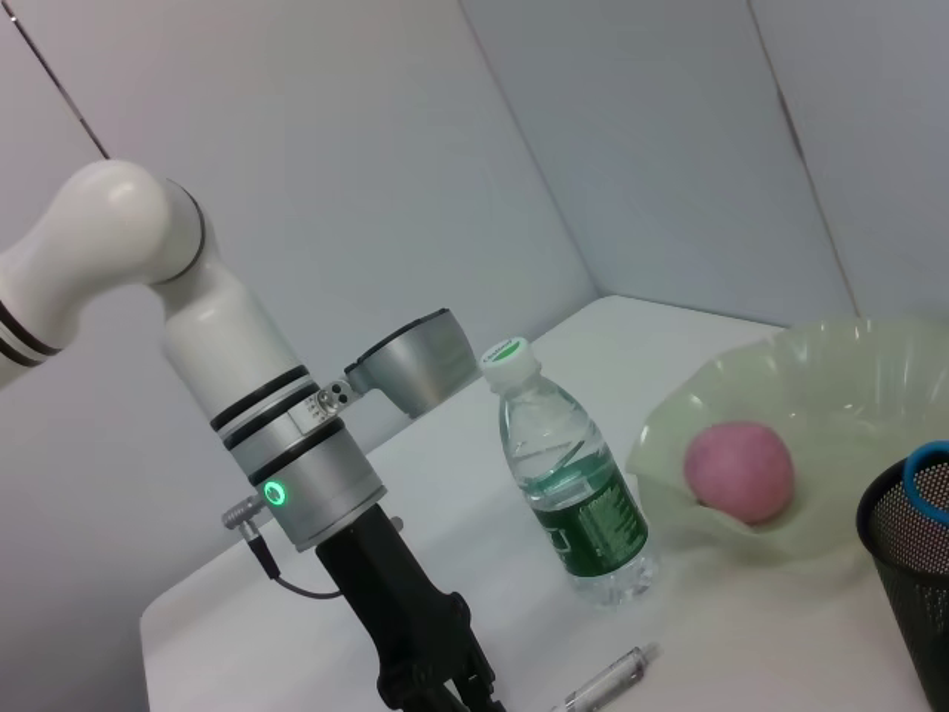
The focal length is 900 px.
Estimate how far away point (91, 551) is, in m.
0.873
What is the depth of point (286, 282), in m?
0.898
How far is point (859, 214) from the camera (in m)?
0.614
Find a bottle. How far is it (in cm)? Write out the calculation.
Location: (561, 463)
Endpoints: (496, 345), (633, 596)
Size in pixels = √((633 - 496)² + (596 - 345)²) = 286 px
Actual size ≈ 18.0 cm
Depth = focal length · actual size / size in pixels = 900 · 18.0 / 286 = 56.6 cm
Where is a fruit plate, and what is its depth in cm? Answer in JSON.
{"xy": [851, 392], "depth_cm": 60.7}
